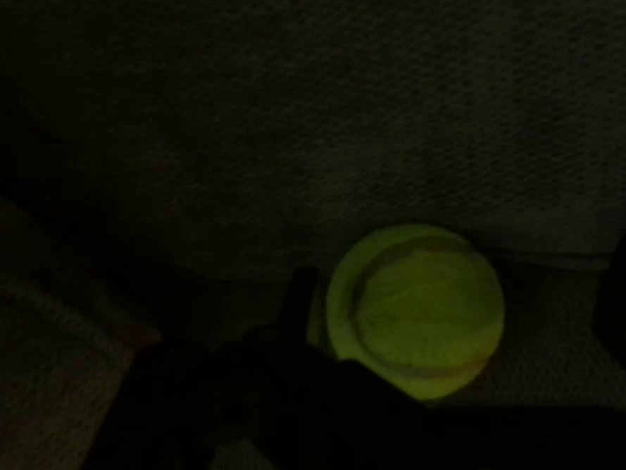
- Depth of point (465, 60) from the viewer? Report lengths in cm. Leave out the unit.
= 14.0
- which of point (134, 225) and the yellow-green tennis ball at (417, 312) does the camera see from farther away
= point (134, 225)
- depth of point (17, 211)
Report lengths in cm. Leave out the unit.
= 21.0
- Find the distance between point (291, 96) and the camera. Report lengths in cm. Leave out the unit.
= 15.8
